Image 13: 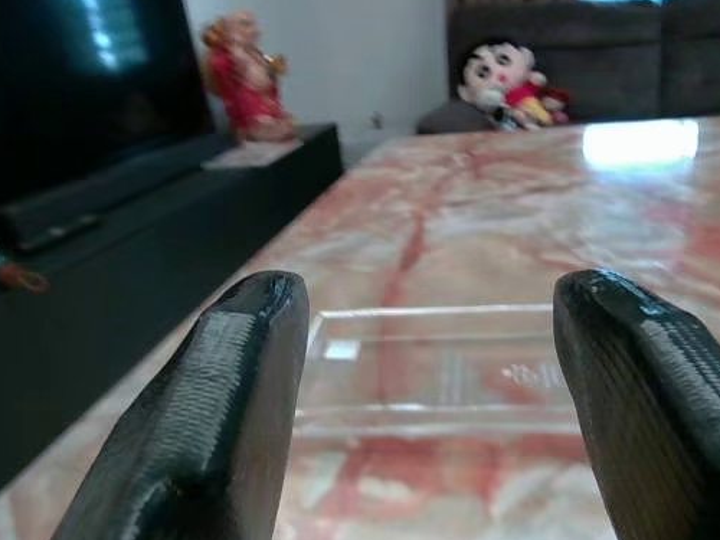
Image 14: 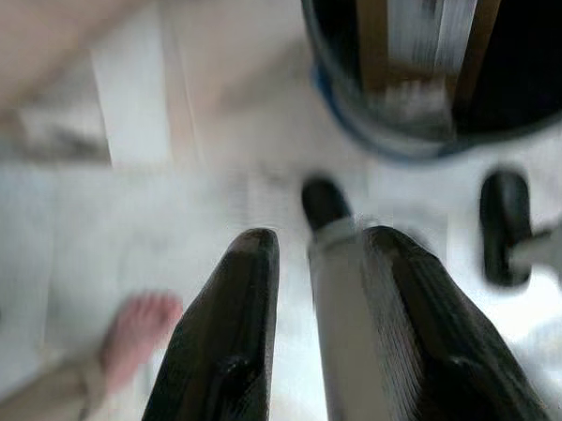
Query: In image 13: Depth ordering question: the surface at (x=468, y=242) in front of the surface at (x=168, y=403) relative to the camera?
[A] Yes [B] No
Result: B
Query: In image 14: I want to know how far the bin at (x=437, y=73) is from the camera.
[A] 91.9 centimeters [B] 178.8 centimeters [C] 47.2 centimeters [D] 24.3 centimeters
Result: C
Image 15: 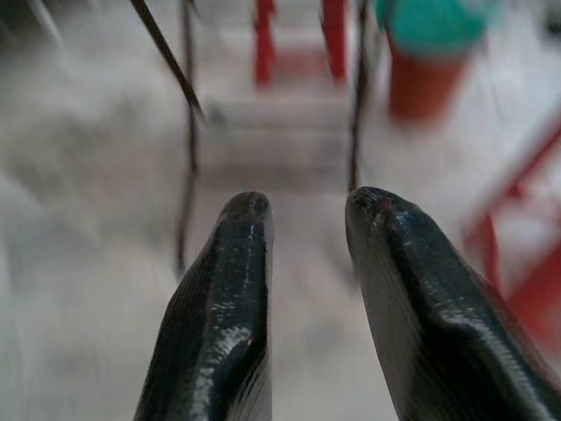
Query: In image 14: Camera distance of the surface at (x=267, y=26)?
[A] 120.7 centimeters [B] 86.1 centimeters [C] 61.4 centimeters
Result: C
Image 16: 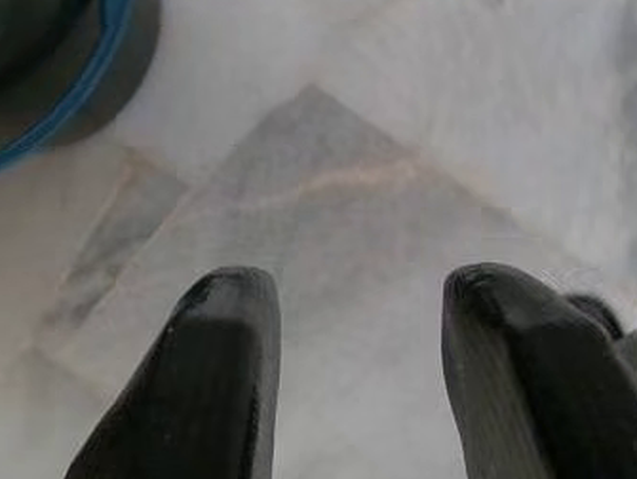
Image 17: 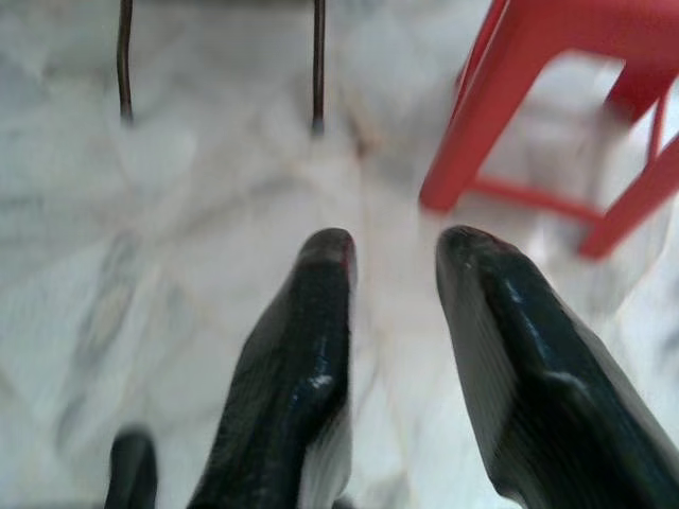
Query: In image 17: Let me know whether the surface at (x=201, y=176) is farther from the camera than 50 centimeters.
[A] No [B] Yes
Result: B
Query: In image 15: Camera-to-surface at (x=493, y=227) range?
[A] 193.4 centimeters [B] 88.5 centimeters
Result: B
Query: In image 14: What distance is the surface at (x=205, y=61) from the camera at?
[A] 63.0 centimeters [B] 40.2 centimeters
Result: A
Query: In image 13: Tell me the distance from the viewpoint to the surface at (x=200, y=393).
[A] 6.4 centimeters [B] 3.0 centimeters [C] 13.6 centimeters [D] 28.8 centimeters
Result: A
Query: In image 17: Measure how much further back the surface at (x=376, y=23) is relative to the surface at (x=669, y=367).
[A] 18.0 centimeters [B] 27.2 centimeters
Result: B
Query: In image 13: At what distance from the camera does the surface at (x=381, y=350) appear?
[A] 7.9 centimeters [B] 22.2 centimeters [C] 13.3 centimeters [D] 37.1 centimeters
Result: D
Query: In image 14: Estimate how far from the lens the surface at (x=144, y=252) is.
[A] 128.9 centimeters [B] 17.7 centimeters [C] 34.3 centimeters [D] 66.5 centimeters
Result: D
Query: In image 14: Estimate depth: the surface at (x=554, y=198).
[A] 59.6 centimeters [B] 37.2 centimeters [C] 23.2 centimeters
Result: A
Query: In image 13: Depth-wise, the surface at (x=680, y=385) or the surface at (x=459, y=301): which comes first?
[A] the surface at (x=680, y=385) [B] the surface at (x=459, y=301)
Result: A
